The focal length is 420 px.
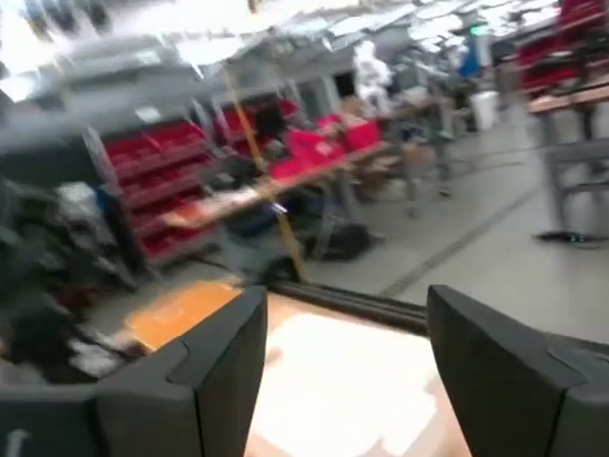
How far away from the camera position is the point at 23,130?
3721mm

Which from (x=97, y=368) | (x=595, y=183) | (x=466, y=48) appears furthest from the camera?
(x=466, y=48)

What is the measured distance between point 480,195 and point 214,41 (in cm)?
305.5

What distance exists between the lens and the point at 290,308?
0.68m

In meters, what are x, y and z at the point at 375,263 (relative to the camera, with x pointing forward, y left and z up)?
(2.847, -0.485, -0.238)

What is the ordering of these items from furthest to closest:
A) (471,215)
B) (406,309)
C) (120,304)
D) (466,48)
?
(466,48) > (120,304) > (471,215) > (406,309)

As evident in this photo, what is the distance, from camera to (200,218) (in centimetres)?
251.9

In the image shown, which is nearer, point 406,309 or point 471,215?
point 406,309

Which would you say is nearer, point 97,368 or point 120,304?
point 97,368

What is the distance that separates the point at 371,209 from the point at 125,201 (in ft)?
7.58

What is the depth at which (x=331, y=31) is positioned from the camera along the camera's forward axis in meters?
4.74

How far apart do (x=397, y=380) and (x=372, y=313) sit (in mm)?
190

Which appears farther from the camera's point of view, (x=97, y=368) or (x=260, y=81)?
(x=260, y=81)

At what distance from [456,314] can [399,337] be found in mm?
298

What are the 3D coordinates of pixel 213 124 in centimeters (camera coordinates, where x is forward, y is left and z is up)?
(437.2, 95.7, 109.3)

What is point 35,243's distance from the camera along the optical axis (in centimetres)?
45.2

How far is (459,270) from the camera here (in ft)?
7.72

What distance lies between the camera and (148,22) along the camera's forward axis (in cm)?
403.3

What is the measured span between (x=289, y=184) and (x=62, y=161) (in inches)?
85.30

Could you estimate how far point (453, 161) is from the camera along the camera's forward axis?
453.6 cm

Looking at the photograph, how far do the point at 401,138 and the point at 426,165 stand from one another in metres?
0.77

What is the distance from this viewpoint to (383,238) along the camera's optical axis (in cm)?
326.9

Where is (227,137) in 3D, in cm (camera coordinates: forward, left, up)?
(444.1, 82.1, 97.2)
